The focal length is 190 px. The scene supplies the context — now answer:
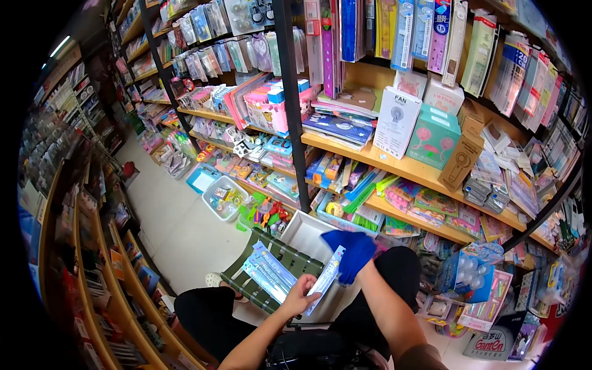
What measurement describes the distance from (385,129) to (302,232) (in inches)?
28.63

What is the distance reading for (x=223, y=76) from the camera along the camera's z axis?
975 millimetres

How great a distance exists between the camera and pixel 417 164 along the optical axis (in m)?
0.480

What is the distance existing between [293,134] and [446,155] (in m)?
0.466

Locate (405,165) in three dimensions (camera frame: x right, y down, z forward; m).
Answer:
(0.281, -0.058, 0.488)

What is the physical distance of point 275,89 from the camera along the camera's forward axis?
19.80 inches

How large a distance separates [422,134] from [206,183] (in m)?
1.316

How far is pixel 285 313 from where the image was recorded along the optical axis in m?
0.360

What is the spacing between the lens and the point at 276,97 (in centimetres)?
48.9

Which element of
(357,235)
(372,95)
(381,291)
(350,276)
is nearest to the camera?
(381,291)

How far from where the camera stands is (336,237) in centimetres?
49.6

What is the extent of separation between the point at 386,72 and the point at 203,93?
2.769 ft

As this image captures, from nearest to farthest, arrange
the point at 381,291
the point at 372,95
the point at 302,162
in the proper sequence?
the point at 381,291, the point at 372,95, the point at 302,162

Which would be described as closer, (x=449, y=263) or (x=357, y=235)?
(x=357, y=235)

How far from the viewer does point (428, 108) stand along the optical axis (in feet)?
1.374

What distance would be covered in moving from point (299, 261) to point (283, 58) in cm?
61.2

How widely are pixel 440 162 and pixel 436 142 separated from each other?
0.077m

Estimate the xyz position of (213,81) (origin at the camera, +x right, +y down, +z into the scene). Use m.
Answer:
(-0.619, -0.683, 1.001)

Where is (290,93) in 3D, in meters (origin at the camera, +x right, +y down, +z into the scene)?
(-0.045, -0.245, 0.460)

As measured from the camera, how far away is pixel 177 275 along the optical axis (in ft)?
2.942

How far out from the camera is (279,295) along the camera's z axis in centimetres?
55.5

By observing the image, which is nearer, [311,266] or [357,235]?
[357,235]
